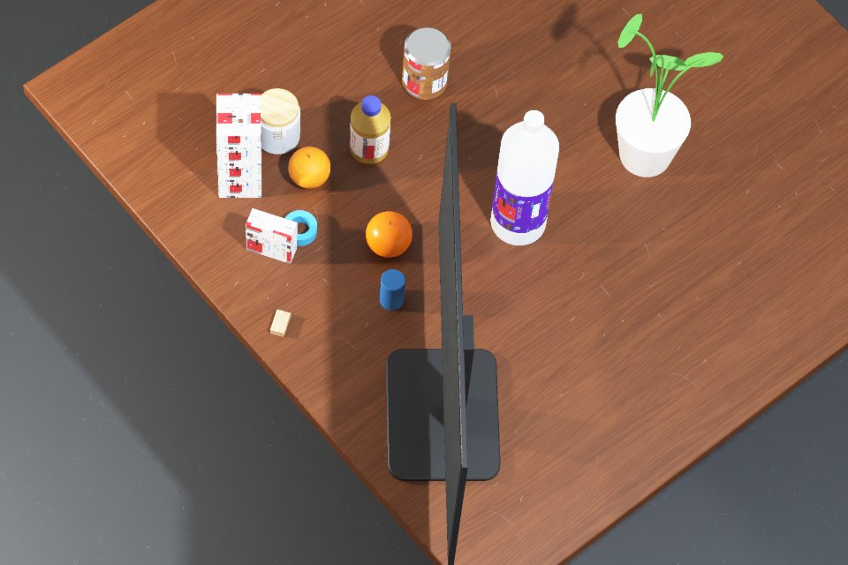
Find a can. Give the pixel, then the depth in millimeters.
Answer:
(426, 63), 4334 millimeters

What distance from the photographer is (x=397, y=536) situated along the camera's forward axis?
4747mm

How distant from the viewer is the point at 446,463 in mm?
3984

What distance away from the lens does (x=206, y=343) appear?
4.905 meters

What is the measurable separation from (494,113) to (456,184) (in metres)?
0.599

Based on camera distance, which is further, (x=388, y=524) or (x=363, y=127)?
(x=388, y=524)

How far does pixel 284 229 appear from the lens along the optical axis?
4.211 m

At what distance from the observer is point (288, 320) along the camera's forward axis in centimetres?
422.0

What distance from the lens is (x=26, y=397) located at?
4839 millimetres

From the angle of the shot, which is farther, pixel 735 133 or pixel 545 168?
pixel 735 133

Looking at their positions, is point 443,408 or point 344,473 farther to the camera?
point 344,473

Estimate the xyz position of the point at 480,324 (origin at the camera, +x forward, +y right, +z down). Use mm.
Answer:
(4243, 88, 65)

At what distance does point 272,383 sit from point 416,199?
0.668 metres

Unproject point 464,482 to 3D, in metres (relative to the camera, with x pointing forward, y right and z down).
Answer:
(3.685, 0.054, 0.270)

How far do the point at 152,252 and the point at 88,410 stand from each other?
1.105ft

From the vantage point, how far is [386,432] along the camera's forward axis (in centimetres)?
415.0

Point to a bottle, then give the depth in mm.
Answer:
[369,131], 4286 mm

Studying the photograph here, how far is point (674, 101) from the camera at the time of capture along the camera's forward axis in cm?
432.4

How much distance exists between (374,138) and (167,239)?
1.186 feet
